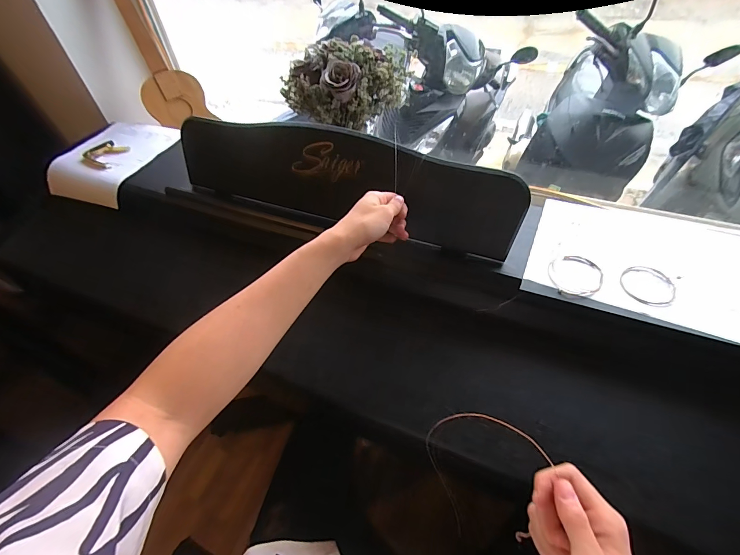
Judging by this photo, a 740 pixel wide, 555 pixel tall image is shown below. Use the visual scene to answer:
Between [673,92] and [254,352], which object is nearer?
[254,352]

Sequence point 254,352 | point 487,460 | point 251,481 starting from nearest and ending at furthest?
point 254,352 < point 487,460 < point 251,481

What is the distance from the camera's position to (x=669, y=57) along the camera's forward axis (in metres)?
1.08

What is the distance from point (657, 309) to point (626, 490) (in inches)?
8.70

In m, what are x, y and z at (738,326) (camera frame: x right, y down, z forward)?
(0.448, 0.060, 0.420)

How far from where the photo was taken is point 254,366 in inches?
14.11

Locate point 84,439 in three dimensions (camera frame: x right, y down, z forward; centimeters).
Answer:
(-20.4, 11.5, 24.6)

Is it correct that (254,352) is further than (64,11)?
No

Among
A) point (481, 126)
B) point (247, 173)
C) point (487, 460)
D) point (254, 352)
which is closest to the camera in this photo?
point (254, 352)

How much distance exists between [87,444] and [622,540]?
39.2 centimetres

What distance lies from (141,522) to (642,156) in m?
1.59

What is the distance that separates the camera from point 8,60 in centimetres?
93.1

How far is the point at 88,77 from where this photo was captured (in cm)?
85.6

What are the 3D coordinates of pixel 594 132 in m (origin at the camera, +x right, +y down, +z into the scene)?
(0.766, -0.495, 1.182)

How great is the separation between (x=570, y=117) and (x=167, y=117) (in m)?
1.27

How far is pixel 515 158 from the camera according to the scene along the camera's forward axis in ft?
5.02

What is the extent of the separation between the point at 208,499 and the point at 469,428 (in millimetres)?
979

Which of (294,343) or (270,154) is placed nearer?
(294,343)

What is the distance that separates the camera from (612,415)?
435 mm

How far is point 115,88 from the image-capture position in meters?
0.92

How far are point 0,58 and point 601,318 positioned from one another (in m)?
1.51

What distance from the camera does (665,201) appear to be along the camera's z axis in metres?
1.27

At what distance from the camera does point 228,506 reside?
3.434 ft
